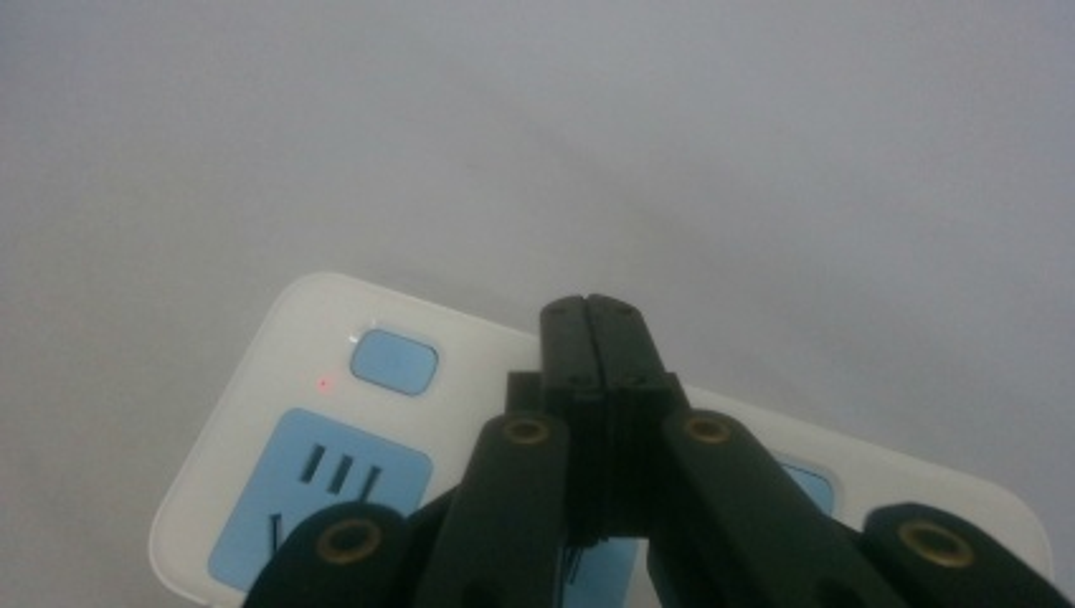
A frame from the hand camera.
How wide should I open the fingers to get around the blue button at pixel (394, 361)? Measure in m. Approx. 0.011 meters
I'm curious how long the blue button at pixel (394, 361) is. Measure in m. Approx. 0.018 meters
Judging from the image, how far is the power strip at pixel (363, 396) from the blue button at pixel (394, 361)? Measure in m. Approx. 0.010 meters
What depth does the camera see the power strip at? Measure in m. Approx. 0.117 meters
depth of the blue button at pixel (394, 361)
Measure in m. Approx. 0.120 meters
